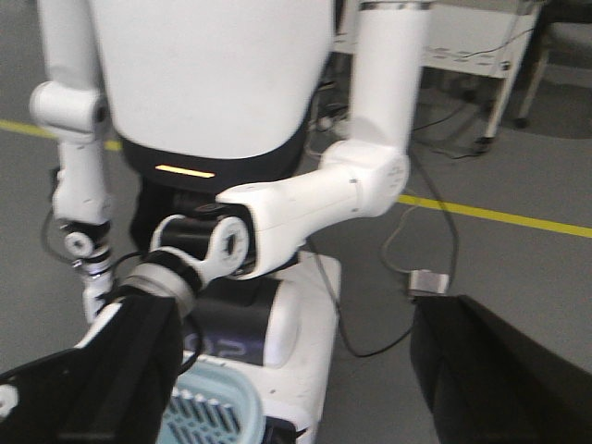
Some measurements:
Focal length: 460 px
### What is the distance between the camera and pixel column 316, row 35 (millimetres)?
It's roughly 535 mm from the lens.

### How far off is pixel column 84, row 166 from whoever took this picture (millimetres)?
Its depth is about 770 mm.

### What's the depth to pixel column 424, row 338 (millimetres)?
It's about 108 mm away.

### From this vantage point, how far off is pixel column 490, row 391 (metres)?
The camera is 0.086 m from pixel column 490, row 391.

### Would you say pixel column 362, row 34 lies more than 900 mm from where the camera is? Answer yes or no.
No

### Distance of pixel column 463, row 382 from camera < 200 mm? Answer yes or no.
Yes

